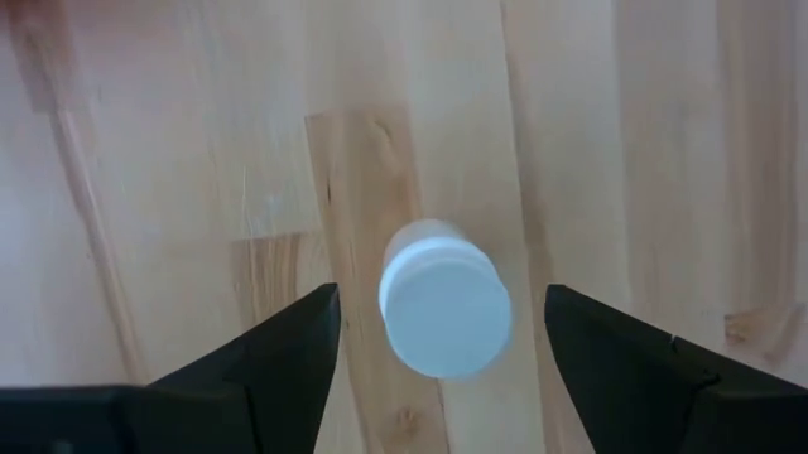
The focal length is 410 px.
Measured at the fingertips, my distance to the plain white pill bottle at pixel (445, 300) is 0.005 m.
